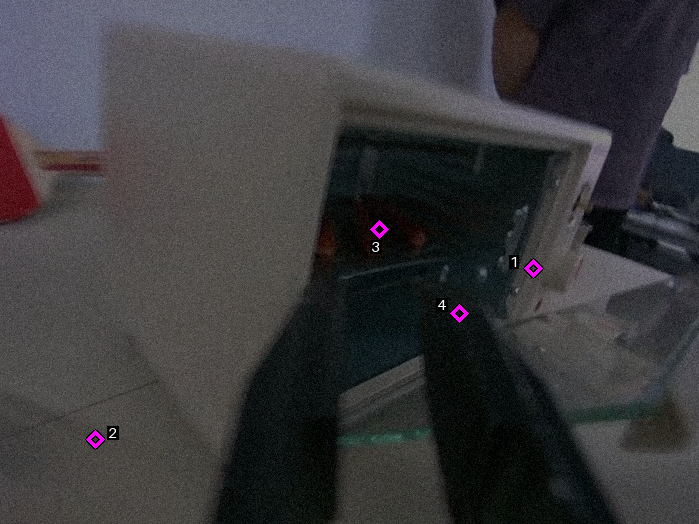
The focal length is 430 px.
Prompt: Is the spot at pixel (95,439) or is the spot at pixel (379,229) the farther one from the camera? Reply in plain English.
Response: The farther one is the spot at pixel (379,229).

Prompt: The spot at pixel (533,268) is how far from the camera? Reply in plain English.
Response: The camera is 14.2 inches from the spot at pixel (533,268).

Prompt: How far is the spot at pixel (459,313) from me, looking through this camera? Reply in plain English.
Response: That's 3.0 inches.

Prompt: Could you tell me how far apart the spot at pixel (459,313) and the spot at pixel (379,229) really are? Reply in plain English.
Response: Straight line: 11.8 inches.

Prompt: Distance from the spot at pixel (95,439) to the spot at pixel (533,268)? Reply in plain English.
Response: roughly 13.1 inches

